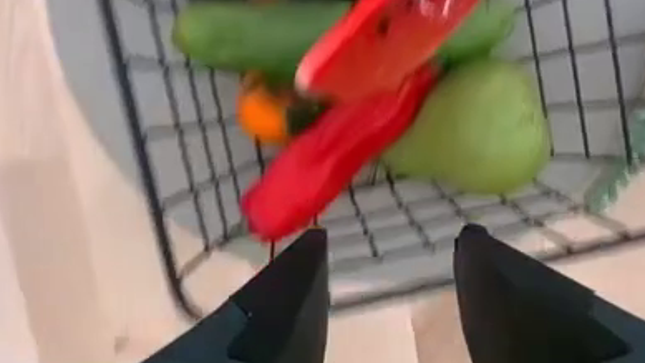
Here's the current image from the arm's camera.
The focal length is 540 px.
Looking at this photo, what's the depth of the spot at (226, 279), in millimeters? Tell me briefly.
From the viewpoint of this photo, the spot at (226, 279) is 336 millimetres away.
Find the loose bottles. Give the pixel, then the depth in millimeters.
No loose bottles in view, so I can't say.
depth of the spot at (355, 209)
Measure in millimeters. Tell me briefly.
Seen from the camera, the spot at (355, 209) lies at a depth of 335 millimetres.
